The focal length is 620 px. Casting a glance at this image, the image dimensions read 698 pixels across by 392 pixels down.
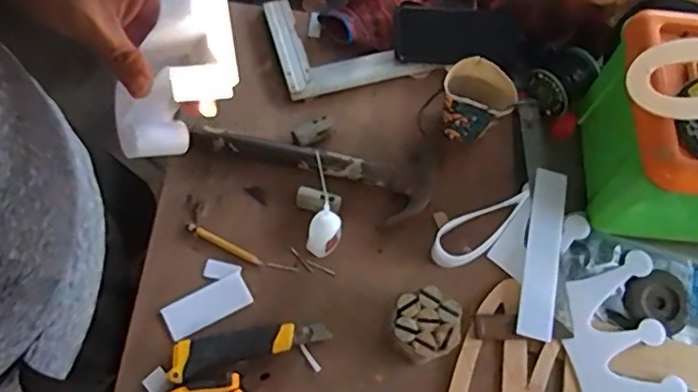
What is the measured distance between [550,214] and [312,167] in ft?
0.94

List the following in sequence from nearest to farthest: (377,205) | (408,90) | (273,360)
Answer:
1. (273,360)
2. (377,205)
3. (408,90)

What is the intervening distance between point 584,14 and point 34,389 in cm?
77.6

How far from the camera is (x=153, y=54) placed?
42.3cm

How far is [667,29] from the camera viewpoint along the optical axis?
2.211ft

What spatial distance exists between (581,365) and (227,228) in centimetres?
42.4

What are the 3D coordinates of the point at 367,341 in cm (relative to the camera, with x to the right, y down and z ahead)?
(2.0, 15.9, 67.4)

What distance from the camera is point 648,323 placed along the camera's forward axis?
0.71 metres

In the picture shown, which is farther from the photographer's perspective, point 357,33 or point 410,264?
point 357,33

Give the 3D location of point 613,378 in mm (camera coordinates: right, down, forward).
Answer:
(291, 201, 682)

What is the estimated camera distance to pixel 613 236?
746 mm

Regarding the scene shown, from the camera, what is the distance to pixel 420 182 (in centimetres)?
73.9

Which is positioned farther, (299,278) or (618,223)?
(618,223)

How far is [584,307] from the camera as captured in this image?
71.0cm

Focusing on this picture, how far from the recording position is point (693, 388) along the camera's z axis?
0.69m

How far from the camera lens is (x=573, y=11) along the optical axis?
85.1cm

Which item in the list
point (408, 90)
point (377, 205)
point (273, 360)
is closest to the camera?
point (273, 360)

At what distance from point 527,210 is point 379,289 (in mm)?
205

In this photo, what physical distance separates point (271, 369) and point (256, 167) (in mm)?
234

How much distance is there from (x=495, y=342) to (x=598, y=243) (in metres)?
0.18

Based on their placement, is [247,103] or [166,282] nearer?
[166,282]

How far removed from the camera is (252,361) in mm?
650

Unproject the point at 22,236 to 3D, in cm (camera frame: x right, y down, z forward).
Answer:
(-20.6, 2.6, 39.1)
